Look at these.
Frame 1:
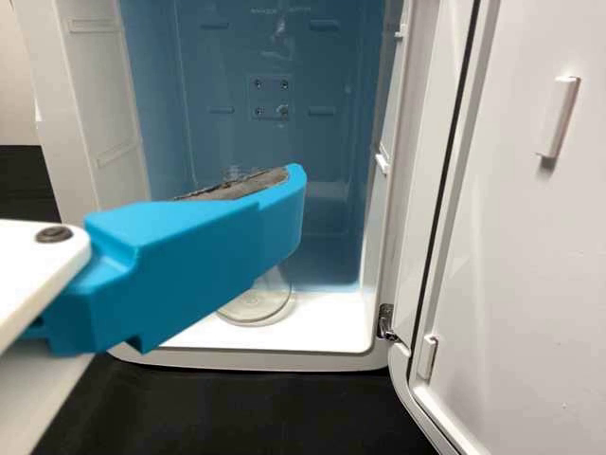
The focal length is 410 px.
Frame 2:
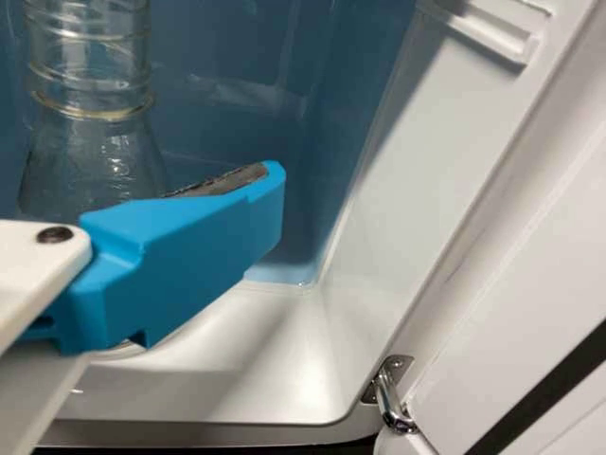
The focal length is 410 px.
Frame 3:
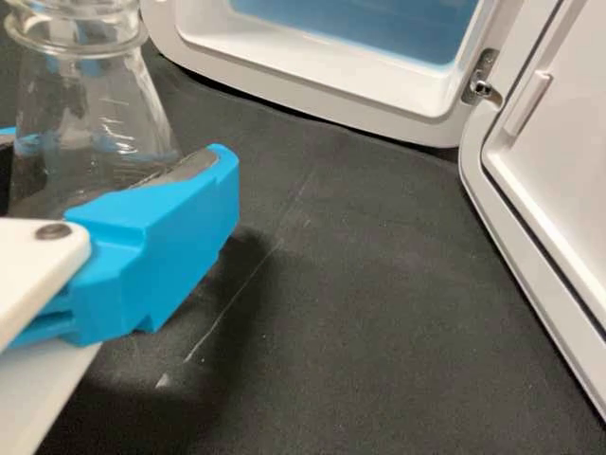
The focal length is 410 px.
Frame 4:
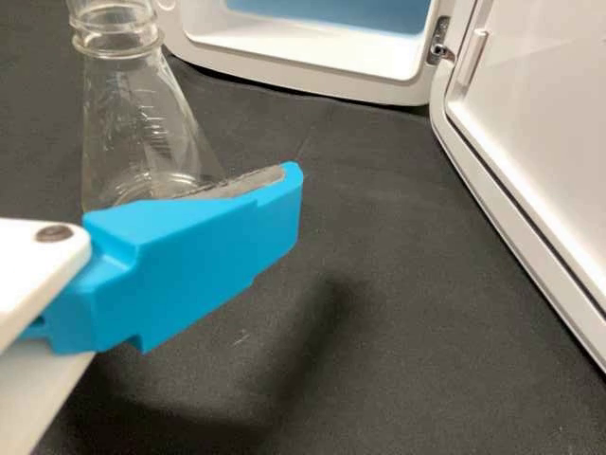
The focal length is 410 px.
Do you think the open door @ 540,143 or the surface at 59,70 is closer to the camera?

The open door @ 540,143.

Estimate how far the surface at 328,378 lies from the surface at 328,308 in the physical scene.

Approx. 3.7 cm.

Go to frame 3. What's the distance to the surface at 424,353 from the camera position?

Approx. 18.6 cm.

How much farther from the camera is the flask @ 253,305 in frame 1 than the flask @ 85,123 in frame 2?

28.5 cm.

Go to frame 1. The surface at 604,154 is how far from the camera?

Approx. 16.8 cm.

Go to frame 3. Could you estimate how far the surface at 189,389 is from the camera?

Approx. 16.0 cm.

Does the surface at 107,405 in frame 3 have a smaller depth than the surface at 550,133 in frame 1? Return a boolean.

True

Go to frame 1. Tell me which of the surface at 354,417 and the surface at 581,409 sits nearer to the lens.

The surface at 581,409.

